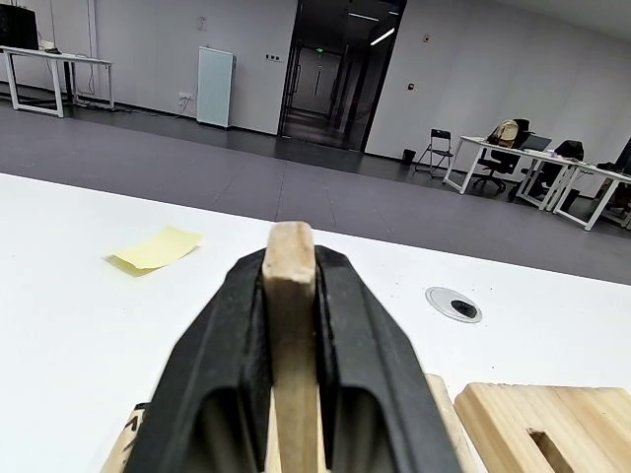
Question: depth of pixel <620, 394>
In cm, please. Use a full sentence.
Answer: From the lens, pixel <620, 394> is about 22.5 cm away.

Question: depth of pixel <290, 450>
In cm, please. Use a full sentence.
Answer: From the lens, pixel <290, 450> is about 9.2 cm away.

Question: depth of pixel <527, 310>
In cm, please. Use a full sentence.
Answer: From the lens, pixel <527, 310> is about 36.7 cm away.

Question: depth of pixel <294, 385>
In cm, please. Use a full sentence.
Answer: From the lens, pixel <294, 385> is about 7.9 cm away.

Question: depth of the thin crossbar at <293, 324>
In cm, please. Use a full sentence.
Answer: From the lens, the thin crossbar at <293, 324> is about 7.1 cm away.

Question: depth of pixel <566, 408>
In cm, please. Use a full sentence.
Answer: From the lens, pixel <566, 408> is about 20.2 cm away.

